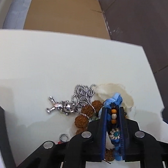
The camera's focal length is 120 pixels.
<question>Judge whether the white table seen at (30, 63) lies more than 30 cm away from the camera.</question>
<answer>Nope</answer>
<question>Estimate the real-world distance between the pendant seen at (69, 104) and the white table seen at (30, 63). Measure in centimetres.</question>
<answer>Approx. 8.6 cm</answer>
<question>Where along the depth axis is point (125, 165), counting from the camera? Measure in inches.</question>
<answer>Approx. 7.0 in</answer>
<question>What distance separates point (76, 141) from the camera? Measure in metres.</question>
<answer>Approx. 0.077 m</answer>
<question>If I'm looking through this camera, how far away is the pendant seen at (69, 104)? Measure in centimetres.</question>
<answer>Approx. 17.9 cm</answer>
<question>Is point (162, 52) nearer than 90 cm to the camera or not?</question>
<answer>Yep</answer>
